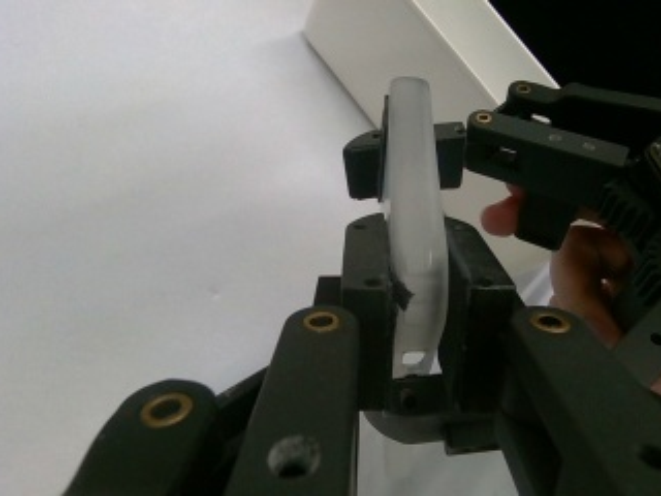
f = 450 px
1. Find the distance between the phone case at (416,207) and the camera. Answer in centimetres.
9.2
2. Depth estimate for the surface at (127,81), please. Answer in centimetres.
27.5
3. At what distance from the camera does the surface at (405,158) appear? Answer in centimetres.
10.0
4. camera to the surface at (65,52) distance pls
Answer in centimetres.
26.6
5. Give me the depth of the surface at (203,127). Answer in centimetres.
28.6
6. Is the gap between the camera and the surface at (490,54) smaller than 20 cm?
No
